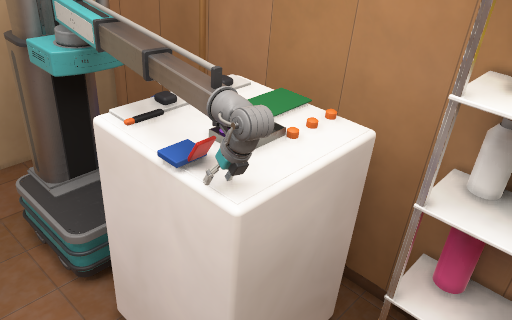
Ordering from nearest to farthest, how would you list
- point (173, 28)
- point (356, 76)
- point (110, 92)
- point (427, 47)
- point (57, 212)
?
point (427, 47) → point (356, 76) → point (57, 212) → point (173, 28) → point (110, 92)

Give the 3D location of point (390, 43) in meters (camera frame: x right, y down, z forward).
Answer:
(0.451, -0.391, 1.467)

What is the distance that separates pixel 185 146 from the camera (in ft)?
3.686

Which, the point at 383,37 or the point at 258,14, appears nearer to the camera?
the point at 383,37

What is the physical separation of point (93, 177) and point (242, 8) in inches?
40.04

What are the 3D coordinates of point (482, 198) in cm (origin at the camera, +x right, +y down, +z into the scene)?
(68.1, 11.6, 131.7)

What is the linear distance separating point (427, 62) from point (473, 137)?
279mm

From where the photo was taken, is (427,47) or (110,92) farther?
(110,92)

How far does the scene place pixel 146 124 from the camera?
1269 mm

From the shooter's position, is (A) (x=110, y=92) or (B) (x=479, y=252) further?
(A) (x=110, y=92)

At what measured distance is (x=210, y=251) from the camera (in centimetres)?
108.2

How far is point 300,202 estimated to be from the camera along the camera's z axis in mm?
1154

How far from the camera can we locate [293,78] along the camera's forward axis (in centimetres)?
180.5

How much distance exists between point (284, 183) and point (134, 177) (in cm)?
44.3

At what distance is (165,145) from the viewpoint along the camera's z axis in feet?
3.846

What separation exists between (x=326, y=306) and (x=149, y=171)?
0.917 m

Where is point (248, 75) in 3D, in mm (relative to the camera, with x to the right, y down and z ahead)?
(-34, -382, 1978)

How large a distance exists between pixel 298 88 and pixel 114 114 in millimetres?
799

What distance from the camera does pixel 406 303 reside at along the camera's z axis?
4.717ft

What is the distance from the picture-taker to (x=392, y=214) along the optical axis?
5.556 feet

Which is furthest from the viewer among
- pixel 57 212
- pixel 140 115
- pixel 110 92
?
pixel 110 92

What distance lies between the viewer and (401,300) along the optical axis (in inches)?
56.98

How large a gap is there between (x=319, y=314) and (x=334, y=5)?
3.726 ft
